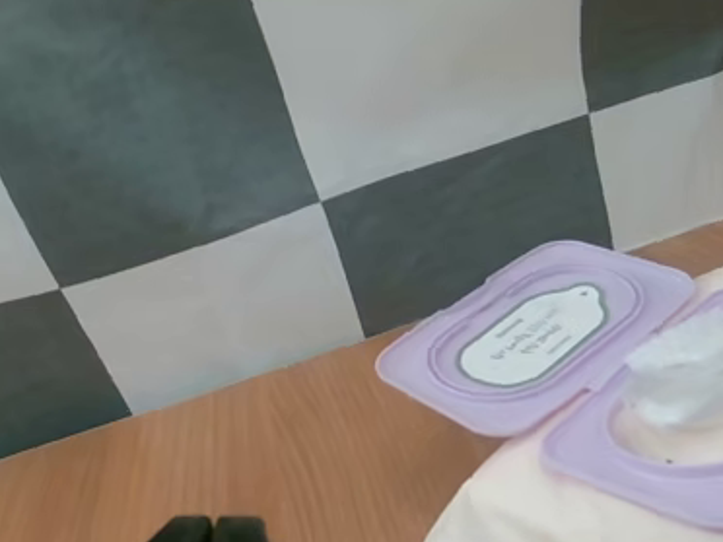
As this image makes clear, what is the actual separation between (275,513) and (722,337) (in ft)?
0.67

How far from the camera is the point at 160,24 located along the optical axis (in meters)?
0.37

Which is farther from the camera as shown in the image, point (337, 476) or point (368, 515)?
point (337, 476)

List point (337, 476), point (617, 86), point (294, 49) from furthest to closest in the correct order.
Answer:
point (617, 86) → point (294, 49) → point (337, 476)

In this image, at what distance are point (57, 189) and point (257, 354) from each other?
0.15 metres

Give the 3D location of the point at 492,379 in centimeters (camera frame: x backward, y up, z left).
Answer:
(-26.3, -3.8, -4.5)

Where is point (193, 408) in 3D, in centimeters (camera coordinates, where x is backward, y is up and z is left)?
(-44.2, -8.3, 10.1)

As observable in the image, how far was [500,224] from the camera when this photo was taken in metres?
0.44

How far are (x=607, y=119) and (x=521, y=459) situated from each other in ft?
0.82

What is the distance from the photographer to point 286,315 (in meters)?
0.44

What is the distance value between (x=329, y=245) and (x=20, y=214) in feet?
0.55

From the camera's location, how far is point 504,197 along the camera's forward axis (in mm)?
434

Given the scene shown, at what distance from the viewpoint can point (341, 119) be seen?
1.328 ft

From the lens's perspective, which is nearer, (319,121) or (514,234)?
(319,121)

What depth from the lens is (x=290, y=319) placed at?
0.44 meters

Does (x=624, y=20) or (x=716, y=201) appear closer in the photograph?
(x=624, y=20)

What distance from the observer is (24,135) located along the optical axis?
1.254 feet

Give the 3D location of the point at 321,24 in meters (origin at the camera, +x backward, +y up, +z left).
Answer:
(-0.382, 0.120, 0.020)

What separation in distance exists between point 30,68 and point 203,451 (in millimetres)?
216

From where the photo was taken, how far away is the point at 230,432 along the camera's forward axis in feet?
1.35

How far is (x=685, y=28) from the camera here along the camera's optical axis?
0.41 meters

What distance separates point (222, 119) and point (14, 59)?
10.5 centimetres

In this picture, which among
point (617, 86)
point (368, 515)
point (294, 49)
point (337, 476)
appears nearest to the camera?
point (368, 515)
